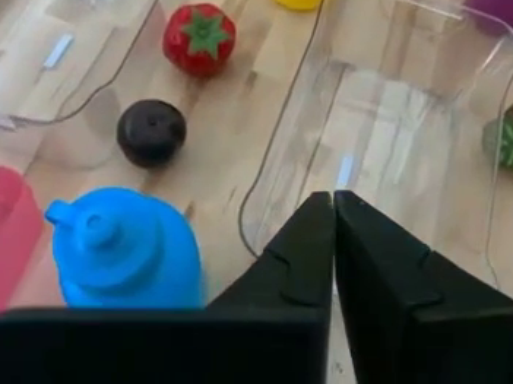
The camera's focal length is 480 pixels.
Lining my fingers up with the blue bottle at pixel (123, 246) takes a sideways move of 8.3 cm to the left.
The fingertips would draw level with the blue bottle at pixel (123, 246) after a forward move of 7.8 cm.
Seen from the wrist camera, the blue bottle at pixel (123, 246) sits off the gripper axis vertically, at 6.4 cm down.
